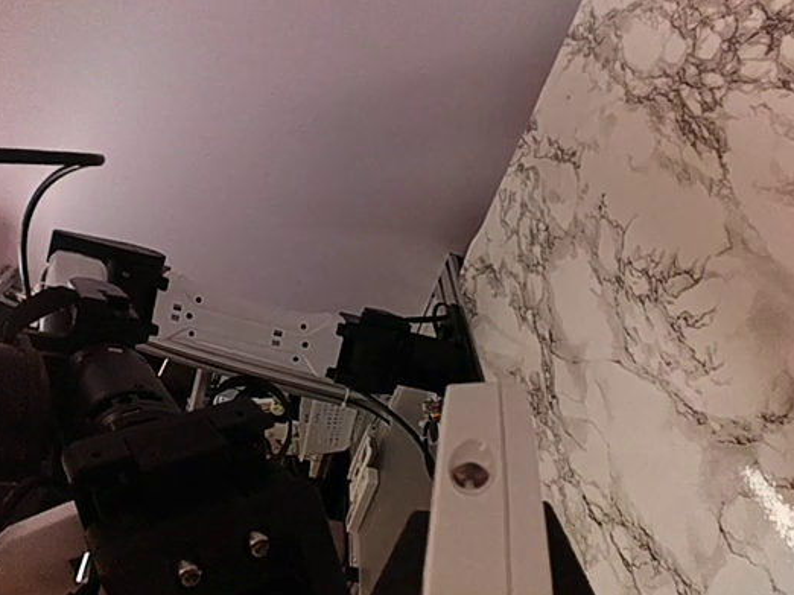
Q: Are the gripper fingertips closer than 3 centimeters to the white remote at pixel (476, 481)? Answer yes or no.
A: Yes
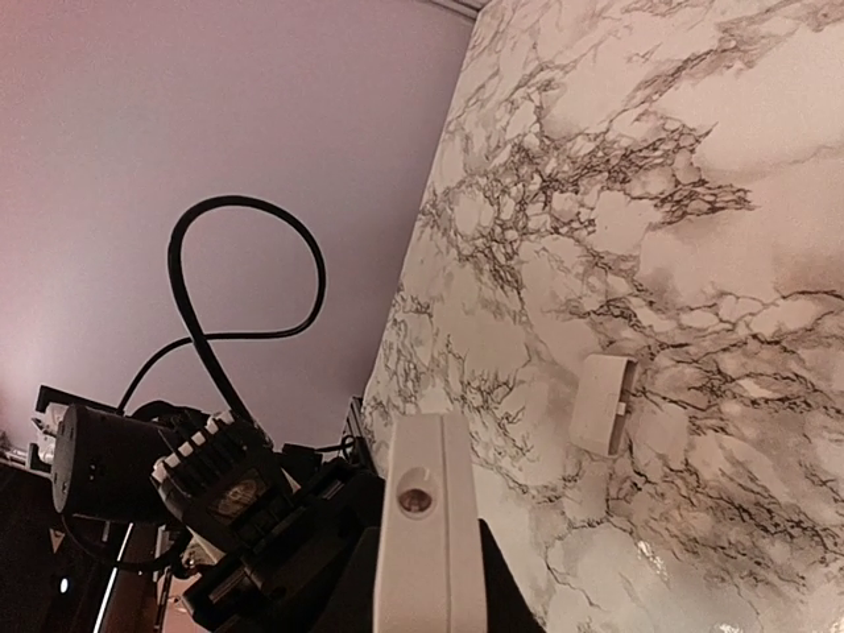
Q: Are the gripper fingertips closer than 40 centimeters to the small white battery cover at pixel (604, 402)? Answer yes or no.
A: Yes
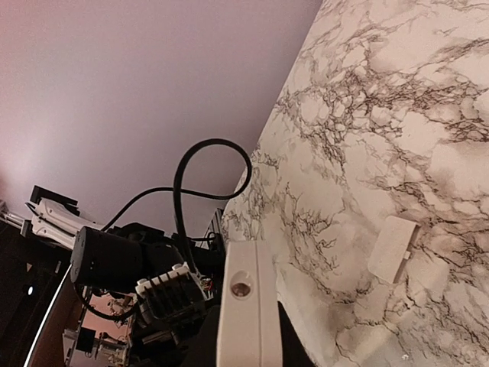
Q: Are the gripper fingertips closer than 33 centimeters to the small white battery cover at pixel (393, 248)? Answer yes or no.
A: Yes
